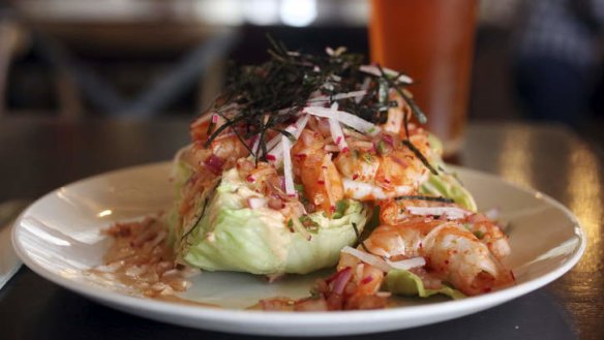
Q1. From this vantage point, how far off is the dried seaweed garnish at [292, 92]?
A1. 52.4 cm

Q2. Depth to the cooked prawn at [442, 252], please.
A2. 45.8 cm

